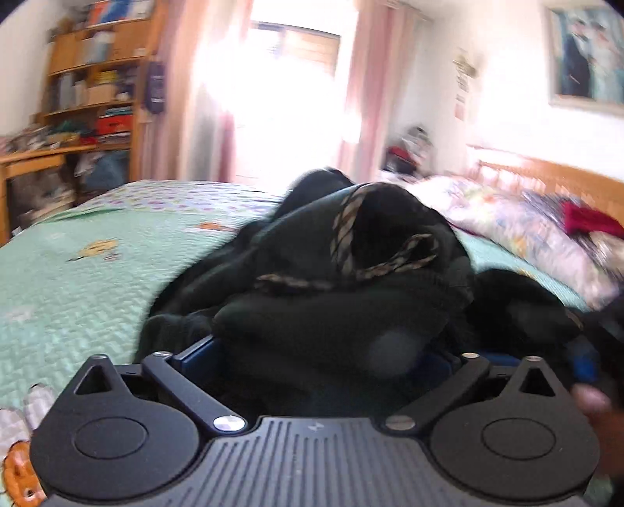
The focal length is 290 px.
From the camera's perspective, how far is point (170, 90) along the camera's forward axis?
1.777 metres

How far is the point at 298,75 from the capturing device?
2.652 meters

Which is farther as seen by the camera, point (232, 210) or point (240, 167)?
point (240, 167)

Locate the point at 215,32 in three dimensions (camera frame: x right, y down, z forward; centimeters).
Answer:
(-82.8, -195.0, 169.9)

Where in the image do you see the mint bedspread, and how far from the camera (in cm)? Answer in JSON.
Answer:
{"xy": [78, 273], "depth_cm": 37.0}

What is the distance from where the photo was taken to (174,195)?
107.7cm

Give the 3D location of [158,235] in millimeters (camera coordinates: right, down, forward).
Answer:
(-362, -77, 599)

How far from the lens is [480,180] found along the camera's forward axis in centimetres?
172.7

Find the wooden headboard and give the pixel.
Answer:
(566, 179)

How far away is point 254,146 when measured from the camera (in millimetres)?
2339

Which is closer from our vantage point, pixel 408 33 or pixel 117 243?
pixel 117 243

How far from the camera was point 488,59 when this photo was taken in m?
1.523

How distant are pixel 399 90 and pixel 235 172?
5.634 ft

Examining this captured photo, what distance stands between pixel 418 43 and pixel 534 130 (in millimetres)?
1671

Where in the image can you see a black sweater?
[351, 273]

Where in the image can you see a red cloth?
(589,220)

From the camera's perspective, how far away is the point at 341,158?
7.991 feet

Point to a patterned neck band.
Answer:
[347, 230]

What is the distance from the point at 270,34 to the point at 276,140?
1496mm

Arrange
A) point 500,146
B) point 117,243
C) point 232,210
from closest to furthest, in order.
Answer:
point 117,243
point 232,210
point 500,146

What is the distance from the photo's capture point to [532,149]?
4.452 ft

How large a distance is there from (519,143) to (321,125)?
1.706 m
